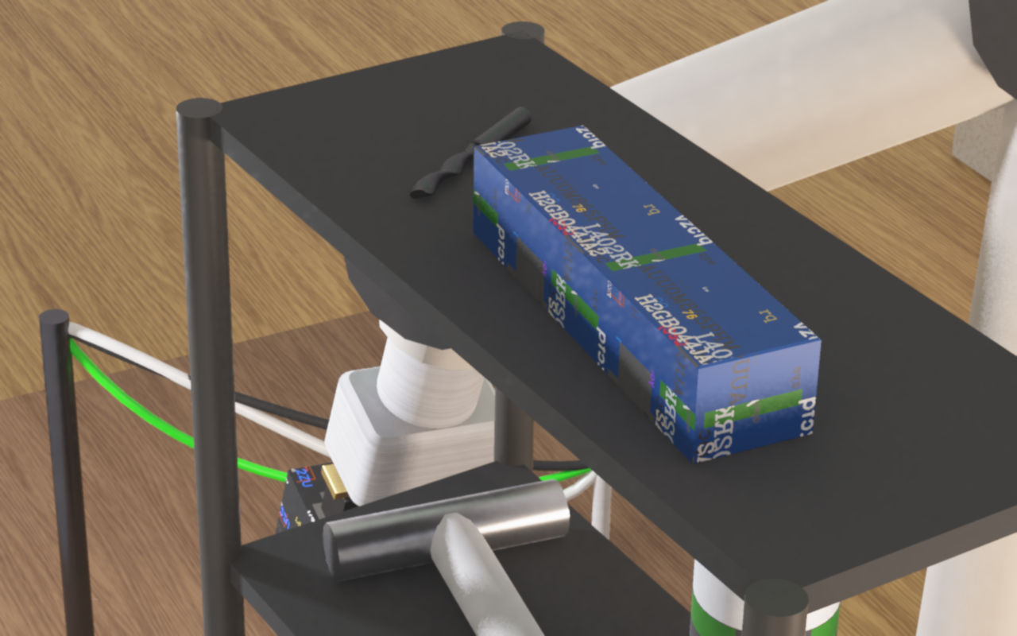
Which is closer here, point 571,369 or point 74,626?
point 571,369

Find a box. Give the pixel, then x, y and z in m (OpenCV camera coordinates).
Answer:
[646,294], at (0.046, -0.008, 0.848)

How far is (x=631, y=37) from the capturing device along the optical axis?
4769 mm

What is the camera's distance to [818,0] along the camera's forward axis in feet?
16.202

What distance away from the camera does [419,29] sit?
15.703 ft

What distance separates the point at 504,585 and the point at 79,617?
2.267ft

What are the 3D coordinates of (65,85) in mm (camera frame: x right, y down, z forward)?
(-793, -416, 4544)

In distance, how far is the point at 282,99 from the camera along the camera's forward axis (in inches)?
41.74

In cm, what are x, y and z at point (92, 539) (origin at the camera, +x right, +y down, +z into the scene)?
(-32.2, 17.1, 196.5)

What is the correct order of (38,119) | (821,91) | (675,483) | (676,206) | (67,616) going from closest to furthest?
(675,483) < (676,206) < (821,91) < (67,616) < (38,119)

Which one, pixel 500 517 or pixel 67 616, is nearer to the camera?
pixel 500 517

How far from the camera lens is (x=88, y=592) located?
172.3 centimetres

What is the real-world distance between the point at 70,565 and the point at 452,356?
51.7 cm

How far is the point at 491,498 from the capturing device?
1160mm

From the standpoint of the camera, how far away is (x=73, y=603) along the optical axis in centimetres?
172.1

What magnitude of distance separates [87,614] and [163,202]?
97.75 inches

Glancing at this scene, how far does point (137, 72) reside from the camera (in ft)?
15.079

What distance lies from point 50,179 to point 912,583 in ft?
5.556
